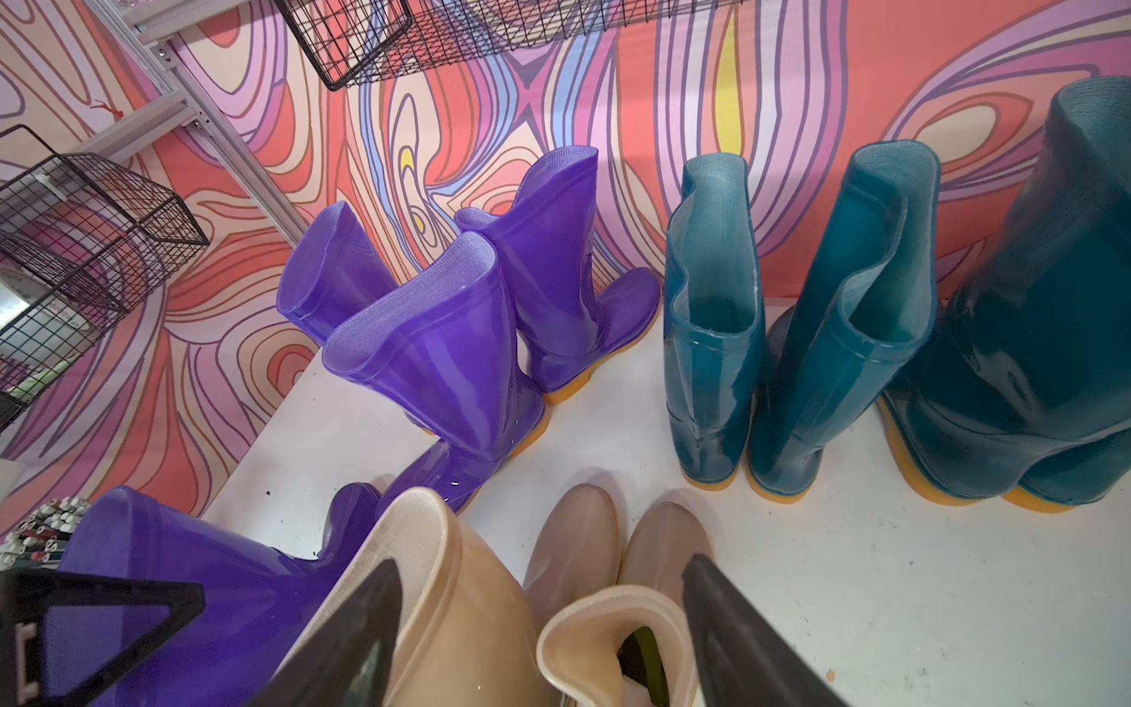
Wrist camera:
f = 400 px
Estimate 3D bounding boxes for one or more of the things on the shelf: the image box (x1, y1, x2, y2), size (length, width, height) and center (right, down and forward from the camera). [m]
1. teal rubber boot: [663, 154, 765, 488]; [0.150, 0.065, 0.278]; [0.131, 0.012, 0.360] m

